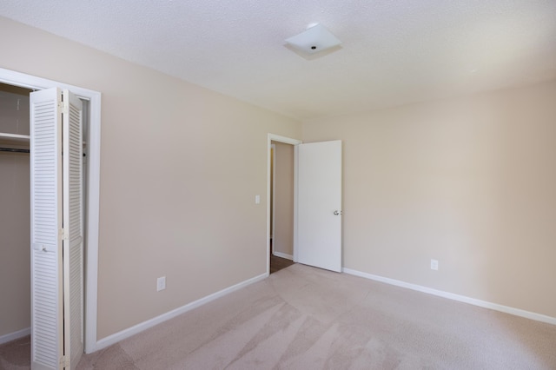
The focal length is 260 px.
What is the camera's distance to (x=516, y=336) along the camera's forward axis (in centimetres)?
232

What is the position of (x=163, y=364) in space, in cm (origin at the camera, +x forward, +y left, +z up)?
(192, 84, -132)

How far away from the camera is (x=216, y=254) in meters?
3.01

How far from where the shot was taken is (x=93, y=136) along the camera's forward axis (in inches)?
80.6

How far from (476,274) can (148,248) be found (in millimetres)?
3481

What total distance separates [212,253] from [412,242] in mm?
2493

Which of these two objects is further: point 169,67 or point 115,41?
point 169,67

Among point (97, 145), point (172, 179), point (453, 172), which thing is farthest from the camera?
point (453, 172)

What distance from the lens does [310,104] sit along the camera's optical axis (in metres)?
3.43

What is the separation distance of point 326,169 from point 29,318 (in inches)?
143

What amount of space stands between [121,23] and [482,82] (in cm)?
321

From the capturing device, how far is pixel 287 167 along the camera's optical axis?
462cm

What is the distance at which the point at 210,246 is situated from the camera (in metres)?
2.94

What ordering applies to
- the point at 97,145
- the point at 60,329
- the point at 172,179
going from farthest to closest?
1. the point at 172,179
2. the point at 97,145
3. the point at 60,329

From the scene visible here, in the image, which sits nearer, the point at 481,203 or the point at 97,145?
the point at 97,145

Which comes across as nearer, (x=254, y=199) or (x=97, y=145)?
(x=97, y=145)

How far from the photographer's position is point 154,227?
2432 mm

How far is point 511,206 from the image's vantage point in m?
2.74

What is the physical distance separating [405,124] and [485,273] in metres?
1.93

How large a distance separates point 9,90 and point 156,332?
237cm

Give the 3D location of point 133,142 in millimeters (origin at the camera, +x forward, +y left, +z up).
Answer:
(2289, 1268, 377)

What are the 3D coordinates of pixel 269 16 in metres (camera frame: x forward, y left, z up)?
(1.64, 0.05, 1.06)

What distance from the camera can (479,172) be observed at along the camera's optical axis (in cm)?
290
